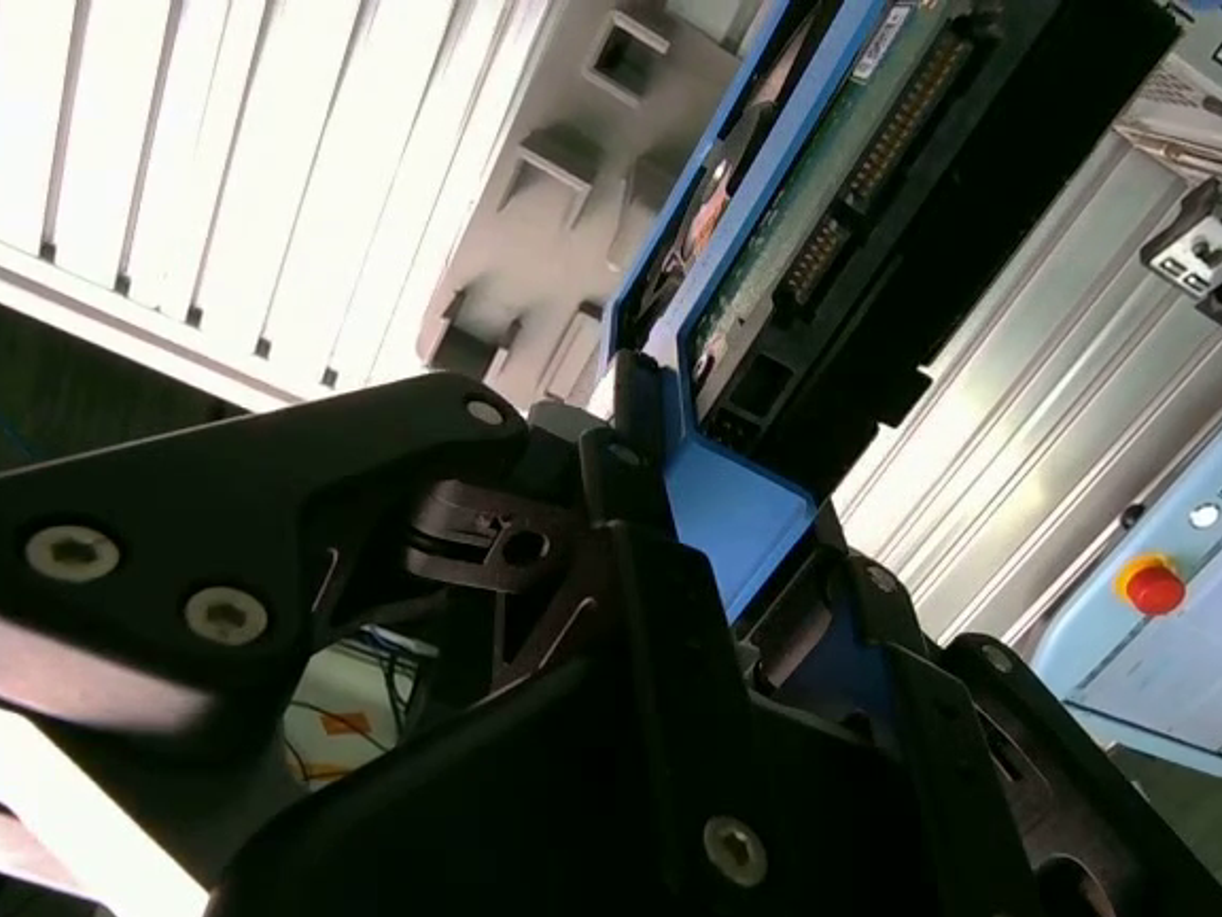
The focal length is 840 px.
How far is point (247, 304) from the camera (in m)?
0.467
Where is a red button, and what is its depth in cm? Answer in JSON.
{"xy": [1155, 589], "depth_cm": 48.4}
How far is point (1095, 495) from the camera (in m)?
0.524
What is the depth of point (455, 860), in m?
0.062
